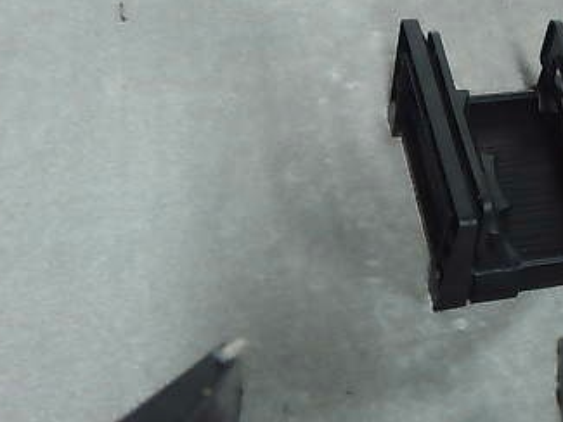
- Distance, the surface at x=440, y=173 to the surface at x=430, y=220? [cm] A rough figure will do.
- 6 centimetres.
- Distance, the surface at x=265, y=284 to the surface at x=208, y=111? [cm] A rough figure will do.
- 11 centimetres.
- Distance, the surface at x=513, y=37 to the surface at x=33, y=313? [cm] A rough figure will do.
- 31 centimetres.
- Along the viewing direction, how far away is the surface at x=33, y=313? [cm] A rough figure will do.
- 39 centimetres.
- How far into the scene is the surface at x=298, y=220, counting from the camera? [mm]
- 406 millimetres.
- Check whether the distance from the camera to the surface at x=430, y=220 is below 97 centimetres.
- Yes.
